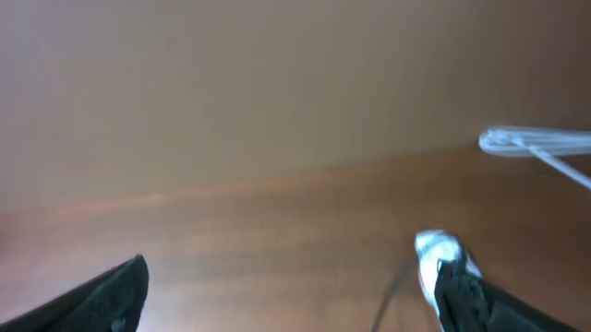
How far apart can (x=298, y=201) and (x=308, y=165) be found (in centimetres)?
9.7

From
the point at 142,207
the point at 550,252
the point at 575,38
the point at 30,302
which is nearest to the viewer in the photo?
the point at 550,252

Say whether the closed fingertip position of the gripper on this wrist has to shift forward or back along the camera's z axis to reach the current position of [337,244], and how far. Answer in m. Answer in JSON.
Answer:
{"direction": "forward", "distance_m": 0.401}

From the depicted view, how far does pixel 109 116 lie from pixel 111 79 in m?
0.080

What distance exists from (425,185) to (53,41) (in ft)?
2.184

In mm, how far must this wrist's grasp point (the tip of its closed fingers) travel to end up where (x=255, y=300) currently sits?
397

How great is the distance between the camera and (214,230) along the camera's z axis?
563 mm

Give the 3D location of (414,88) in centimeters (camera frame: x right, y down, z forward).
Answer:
(21.5, -13.5, 52.9)

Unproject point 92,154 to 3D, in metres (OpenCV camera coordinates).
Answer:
(-0.411, -0.022, 0.610)

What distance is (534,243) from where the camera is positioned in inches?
17.40

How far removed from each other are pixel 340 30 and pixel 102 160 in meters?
0.537

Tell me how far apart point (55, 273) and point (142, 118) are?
1.078ft

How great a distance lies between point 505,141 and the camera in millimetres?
576

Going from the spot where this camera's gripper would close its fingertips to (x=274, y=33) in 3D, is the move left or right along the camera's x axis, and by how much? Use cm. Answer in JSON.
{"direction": "left", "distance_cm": 2.8}

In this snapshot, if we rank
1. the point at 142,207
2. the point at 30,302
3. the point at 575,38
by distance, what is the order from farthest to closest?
the point at 142,207 → the point at 30,302 → the point at 575,38

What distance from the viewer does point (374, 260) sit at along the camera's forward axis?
464mm

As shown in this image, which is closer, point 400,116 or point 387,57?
point 387,57

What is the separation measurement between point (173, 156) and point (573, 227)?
702 millimetres

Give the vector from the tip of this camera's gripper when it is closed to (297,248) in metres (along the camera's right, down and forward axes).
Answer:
(0.009, 0.105, 0.407)

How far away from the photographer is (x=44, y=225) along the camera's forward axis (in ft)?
2.132

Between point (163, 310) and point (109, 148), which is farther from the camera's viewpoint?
point (109, 148)

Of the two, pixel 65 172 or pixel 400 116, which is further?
pixel 65 172

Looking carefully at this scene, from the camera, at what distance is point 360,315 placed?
0.408 metres

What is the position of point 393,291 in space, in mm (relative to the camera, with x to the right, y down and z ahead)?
(144, 181, 423)

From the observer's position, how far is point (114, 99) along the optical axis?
0.528 meters

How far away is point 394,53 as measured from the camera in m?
0.485

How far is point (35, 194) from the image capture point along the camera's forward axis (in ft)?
2.239
